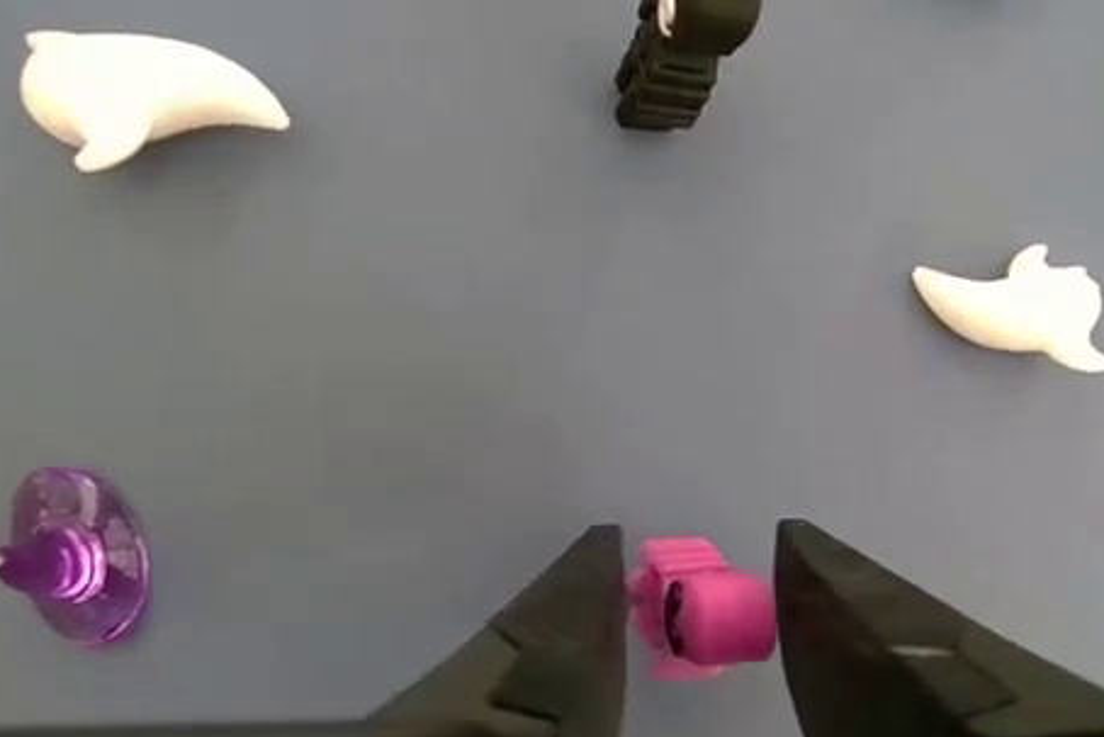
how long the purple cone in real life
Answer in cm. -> 2 cm
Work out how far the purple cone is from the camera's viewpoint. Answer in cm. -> 10 cm
